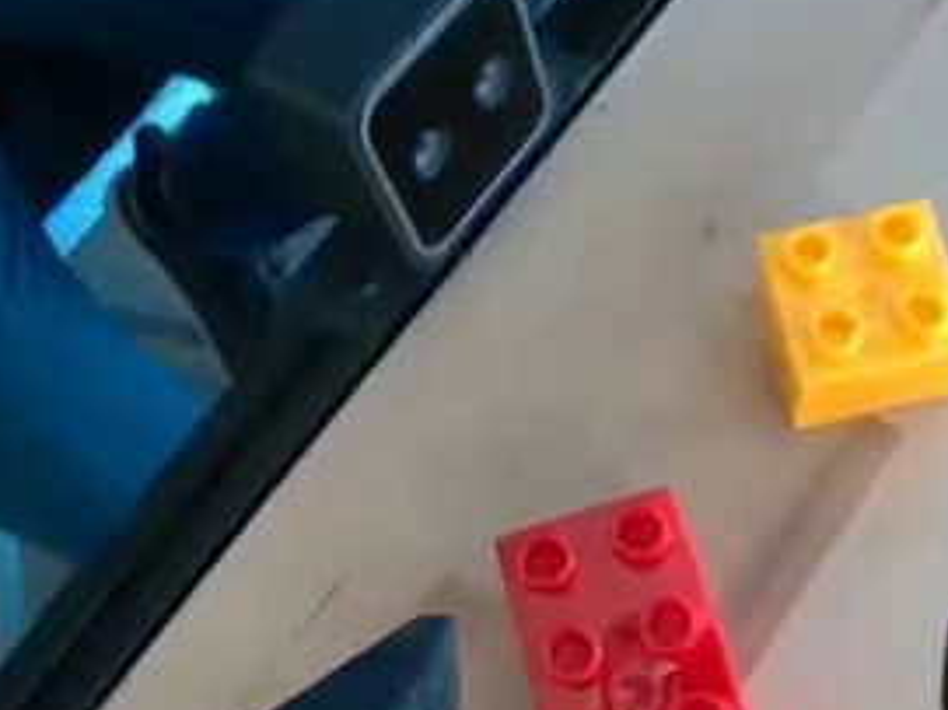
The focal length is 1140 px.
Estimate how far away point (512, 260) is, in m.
0.231
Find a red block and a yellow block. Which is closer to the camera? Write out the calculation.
Red block: pixel (645, 704), depth ≈ 17.8 cm
Yellow block: pixel (865, 316), depth ≈ 19.9 cm
Comparison: 17.8 < 19.9
Closer to the camera: red block
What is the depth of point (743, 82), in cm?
24.2
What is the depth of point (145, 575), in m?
0.215
